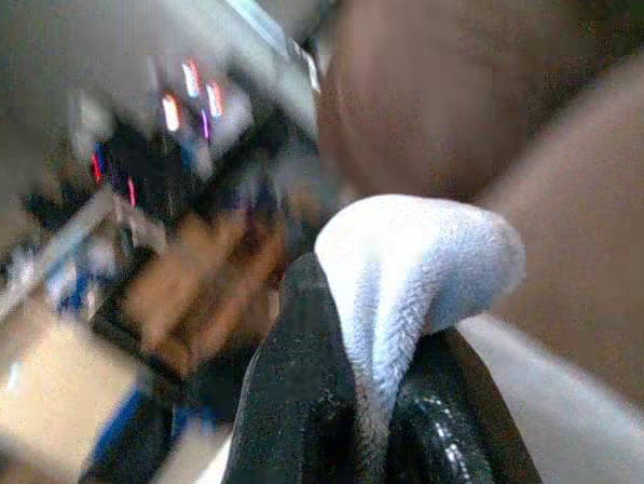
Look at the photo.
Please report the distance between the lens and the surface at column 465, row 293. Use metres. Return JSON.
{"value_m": 0.068}
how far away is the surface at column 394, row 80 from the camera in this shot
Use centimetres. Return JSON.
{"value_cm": 50.4}
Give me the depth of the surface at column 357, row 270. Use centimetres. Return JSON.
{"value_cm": 7.0}
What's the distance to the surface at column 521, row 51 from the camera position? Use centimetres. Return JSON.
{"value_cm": 48.5}
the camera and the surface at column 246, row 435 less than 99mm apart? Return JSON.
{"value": true}
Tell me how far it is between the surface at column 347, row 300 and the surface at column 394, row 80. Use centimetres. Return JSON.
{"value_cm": 48.7}
